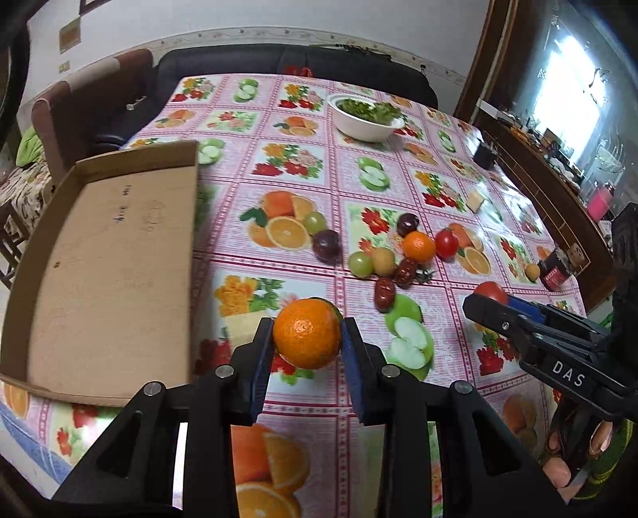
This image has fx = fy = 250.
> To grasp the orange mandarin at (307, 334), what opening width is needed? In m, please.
Something like 0.031 metres.
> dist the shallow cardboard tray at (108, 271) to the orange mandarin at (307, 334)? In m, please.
My estimate is 0.204 metres.
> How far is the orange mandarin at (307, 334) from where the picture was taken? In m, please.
The orange mandarin at (307, 334) sits about 0.101 metres away.
